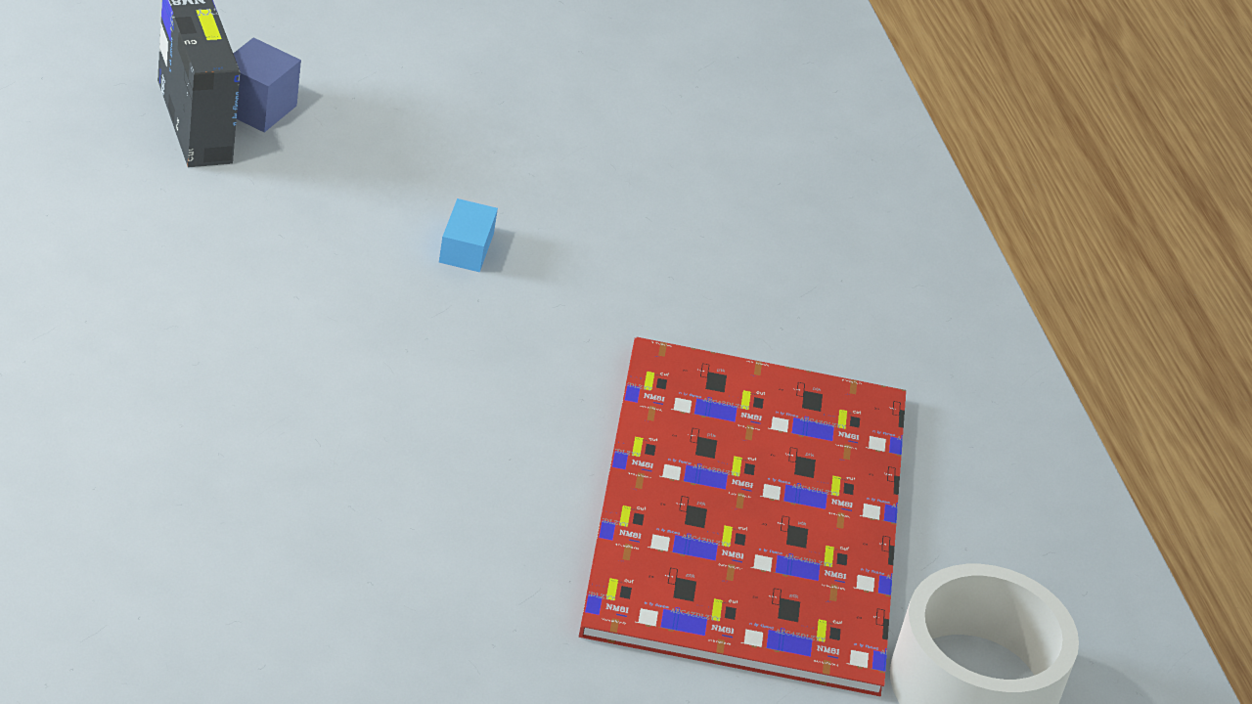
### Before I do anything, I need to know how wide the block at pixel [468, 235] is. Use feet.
Roughly 0.1 ft

